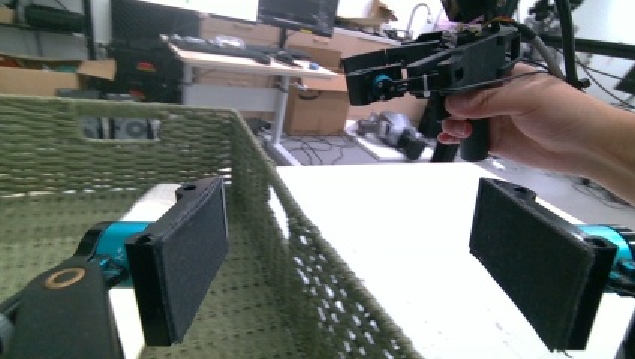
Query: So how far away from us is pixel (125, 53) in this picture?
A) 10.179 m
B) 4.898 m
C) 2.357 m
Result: C
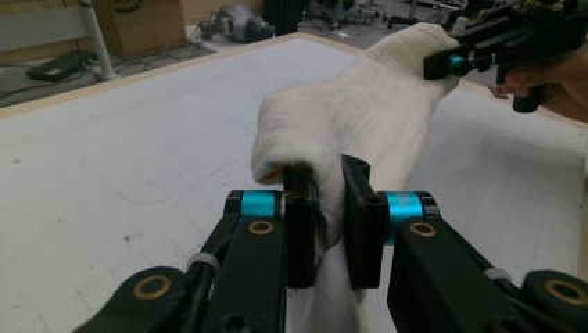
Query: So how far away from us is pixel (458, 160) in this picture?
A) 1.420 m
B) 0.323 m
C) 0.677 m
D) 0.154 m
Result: B
